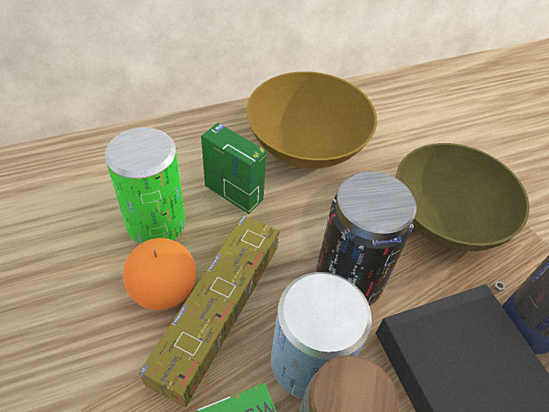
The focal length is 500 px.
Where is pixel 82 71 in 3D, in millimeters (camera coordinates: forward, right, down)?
(756, -292, -205)

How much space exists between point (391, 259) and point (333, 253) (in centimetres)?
5.1

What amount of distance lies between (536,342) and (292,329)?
0.26 meters

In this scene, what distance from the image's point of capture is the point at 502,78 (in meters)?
0.77

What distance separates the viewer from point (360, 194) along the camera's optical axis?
425mm

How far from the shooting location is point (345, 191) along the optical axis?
0.43 meters

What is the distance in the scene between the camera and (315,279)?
406mm

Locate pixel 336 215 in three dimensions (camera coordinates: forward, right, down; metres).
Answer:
(0.430, 0.054, 0.008)

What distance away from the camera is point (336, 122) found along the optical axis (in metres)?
0.67

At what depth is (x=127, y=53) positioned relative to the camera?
29.90 inches

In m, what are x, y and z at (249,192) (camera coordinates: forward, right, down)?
(0.547, -0.027, -0.015)

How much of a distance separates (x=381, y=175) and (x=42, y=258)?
0.36 metres

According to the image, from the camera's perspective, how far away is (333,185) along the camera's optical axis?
2.019ft

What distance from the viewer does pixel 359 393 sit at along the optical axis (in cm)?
32.5

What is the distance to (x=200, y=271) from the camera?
1.738ft

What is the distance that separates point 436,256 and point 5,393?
452mm
